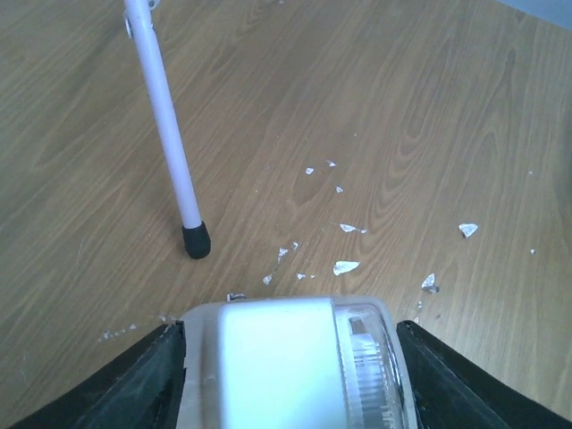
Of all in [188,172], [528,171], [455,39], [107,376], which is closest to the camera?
[107,376]

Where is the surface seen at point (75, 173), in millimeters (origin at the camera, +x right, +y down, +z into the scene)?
(-175, -37, 290)

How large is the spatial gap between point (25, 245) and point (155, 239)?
9.6 cm

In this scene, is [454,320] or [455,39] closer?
[454,320]

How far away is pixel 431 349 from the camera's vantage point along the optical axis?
0.243 feet

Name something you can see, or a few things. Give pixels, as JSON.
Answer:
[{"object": "metronome", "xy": [277, 366]}]

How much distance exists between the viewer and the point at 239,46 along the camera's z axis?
0.365m

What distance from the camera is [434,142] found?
0.342 meters

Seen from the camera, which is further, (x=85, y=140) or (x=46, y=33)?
(x=46, y=33)

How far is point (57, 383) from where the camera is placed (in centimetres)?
23.1

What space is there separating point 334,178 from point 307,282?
0.099 m

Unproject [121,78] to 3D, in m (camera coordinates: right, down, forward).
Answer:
(-0.156, -0.134, 0.334)

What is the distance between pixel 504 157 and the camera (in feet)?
1.127

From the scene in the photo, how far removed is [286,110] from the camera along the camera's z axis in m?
0.339

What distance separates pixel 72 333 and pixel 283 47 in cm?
32.7

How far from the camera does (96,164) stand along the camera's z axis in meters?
0.295

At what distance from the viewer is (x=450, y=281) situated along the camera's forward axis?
287 mm

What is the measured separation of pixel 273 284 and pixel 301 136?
0.142 metres
